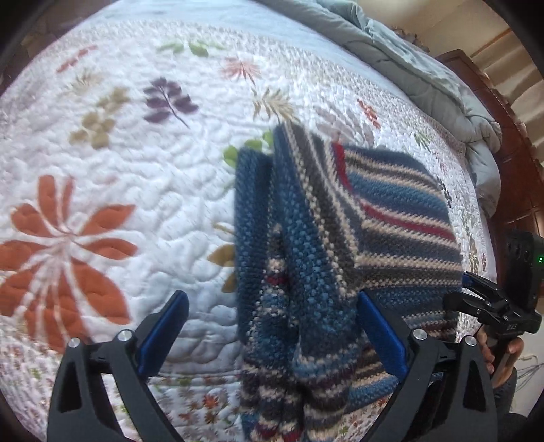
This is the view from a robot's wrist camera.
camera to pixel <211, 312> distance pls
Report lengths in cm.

Maybe 14.7 cm.

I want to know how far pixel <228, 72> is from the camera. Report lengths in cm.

Pixel <228, 72> sits about 24.4 cm away.

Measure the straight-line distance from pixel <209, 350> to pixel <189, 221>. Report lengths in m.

It's about 0.104 m.

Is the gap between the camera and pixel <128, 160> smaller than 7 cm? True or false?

False.

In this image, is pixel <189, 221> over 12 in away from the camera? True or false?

False.

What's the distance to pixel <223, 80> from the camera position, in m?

It's roughly 0.232 m from the lens.

